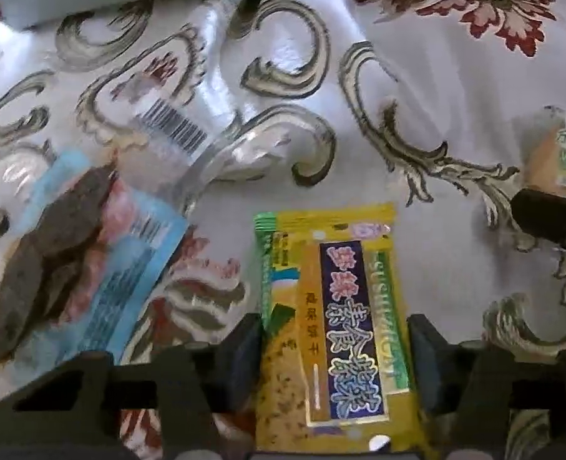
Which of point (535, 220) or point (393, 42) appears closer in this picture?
point (535, 220)

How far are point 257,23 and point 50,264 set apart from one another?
0.143 m

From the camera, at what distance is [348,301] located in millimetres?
146

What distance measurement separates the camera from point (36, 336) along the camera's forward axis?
0.151 m

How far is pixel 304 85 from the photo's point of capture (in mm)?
185

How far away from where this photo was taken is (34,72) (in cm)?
22.5

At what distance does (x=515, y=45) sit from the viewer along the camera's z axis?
187mm

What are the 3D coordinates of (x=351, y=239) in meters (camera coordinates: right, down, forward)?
(0.025, 0.004, 0.166)

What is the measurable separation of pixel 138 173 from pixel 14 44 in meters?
0.146

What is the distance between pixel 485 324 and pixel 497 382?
0.263 feet

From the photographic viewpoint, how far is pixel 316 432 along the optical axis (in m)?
0.115

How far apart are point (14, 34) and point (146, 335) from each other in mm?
196

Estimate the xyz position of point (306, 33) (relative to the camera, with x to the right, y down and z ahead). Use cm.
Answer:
(0.9, -8.9, 19.6)

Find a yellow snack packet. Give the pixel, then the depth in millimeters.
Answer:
(336,331), 139 millimeters

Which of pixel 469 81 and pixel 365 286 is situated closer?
pixel 365 286

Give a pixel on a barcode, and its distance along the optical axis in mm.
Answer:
(171, 131), 170 mm

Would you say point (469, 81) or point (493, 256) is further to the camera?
point (469, 81)

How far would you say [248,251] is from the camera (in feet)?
0.599

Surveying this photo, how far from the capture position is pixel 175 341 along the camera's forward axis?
0.166m
